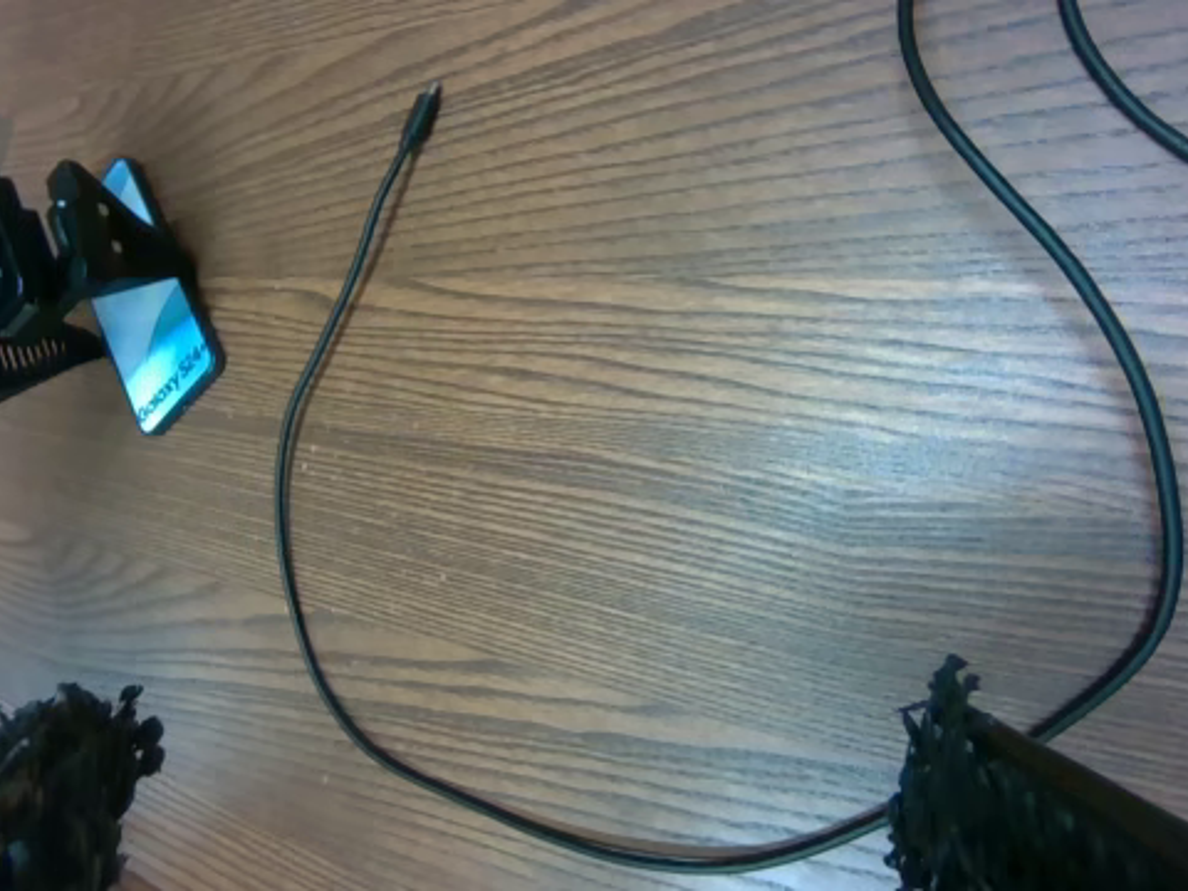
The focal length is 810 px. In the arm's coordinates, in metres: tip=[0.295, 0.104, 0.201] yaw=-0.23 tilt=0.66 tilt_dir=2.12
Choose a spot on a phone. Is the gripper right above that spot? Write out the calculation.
Phone: at (162, 337)
Spot straight below the gripper: (819, 555)
Offset right in the image ≈ -0.347 m
Offset up in the image ≈ 0.100 m
Image right, in the arm's axes = (cos(yaw), sin(yaw)) = (cos(-0.23), sin(-0.23)) = (0.974, -0.228)
Image up, in the arm's axes = (-sin(yaw), cos(yaw)) = (0.228, 0.974)
Move = offset right × image right + offset up × image up = -0.347 × (0.974, -0.228) + 0.100 × (0.228, 0.974) = (-0.315, 0.177) m
New position = tip + move = (0.295, 0.104) + (-0.315, 0.177) = (-0.020, 0.281) m
Length of the move = √((-0.315)² + 0.177²) = 0.361 m
Lined up (within 0.02 m)? 0.361 ≥ 0.02, so no
